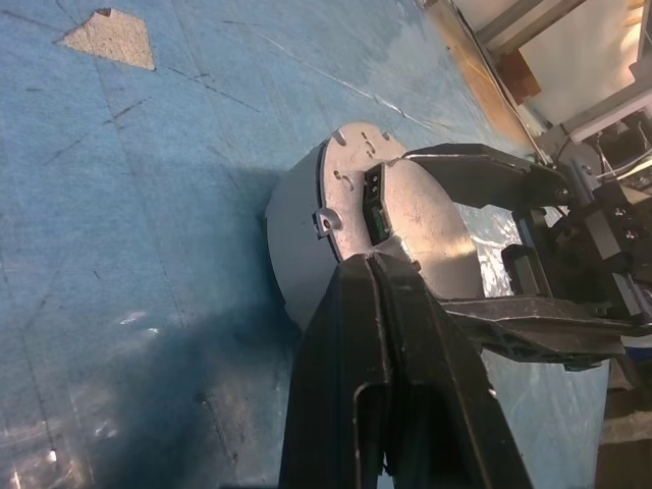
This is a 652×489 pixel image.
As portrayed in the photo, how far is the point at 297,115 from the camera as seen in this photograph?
200 millimetres

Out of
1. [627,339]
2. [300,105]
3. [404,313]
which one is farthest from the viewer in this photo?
[300,105]

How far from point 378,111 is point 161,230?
214 millimetres

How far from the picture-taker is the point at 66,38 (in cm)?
12.0

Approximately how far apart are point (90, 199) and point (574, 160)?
174 mm

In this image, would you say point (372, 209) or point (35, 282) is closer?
point (35, 282)

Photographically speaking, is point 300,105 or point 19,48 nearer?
point 19,48

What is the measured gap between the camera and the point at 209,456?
95mm

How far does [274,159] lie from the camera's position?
0.169 m

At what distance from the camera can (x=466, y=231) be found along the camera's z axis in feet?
0.527

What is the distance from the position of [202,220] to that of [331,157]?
0.045 meters

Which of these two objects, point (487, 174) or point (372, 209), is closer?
point (372, 209)

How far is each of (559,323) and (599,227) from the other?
0.163 ft

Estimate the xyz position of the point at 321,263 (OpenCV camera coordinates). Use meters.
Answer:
(-0.001, 0.005, 0.115)

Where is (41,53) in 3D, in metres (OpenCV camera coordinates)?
(-0.080, -0.054, 0.111)

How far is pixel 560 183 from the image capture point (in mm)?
166

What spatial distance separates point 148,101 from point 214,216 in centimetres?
4.5

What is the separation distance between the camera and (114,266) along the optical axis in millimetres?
99

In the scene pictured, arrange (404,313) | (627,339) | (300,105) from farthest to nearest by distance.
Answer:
(300,105), (627,339), (404,313)

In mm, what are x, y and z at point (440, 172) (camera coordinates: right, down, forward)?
(45, -29, 158)

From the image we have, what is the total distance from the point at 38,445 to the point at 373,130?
0.439 ft

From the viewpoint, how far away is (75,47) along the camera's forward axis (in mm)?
121

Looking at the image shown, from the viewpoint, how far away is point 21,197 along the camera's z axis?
9.1 centimetres
